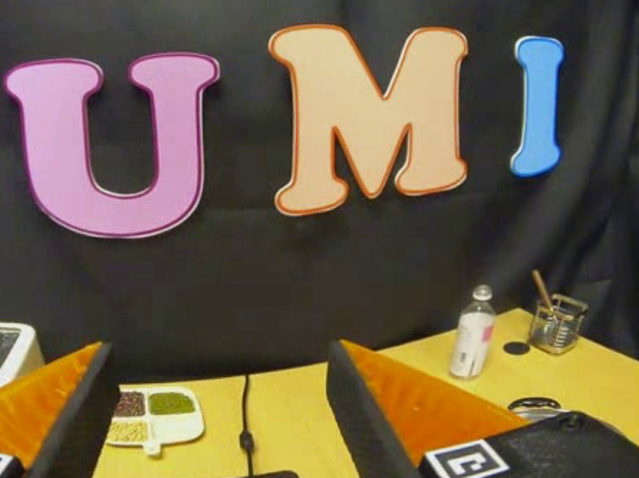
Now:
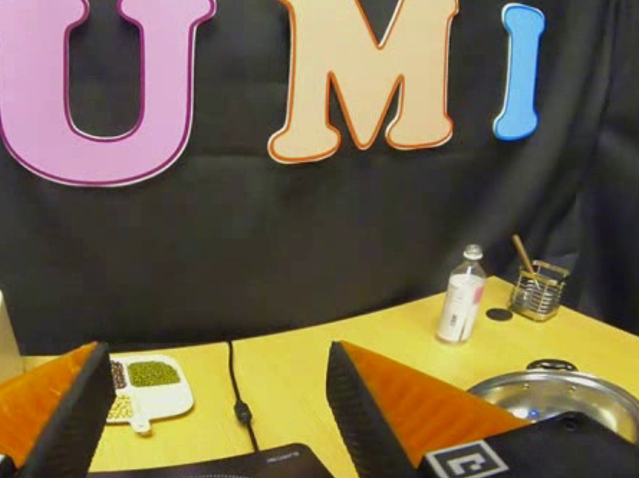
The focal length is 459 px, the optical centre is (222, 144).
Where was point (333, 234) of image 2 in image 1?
[347, 276]
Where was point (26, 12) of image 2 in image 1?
[46, 82]
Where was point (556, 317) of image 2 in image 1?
[574, 350]
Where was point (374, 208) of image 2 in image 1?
[388, 251]
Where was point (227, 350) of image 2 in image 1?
[243, 384]
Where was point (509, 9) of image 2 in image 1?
[522, 42]
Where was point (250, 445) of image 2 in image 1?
[247, 470]
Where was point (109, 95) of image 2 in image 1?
[126, 156]
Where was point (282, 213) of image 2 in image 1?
[295, 258]
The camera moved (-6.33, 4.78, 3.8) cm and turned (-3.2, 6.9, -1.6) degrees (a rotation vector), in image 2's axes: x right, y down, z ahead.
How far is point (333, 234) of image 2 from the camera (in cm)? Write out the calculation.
Same point in image 1: (347, 276)
Lens distortion: too large to triangulate
Estimated depth ≈ 68.4 cm
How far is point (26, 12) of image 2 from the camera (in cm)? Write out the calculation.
Same point in image 1: (46, 82)
Lens distortion: too large to triangulate
Estimated depth ≈ 51.3 cm
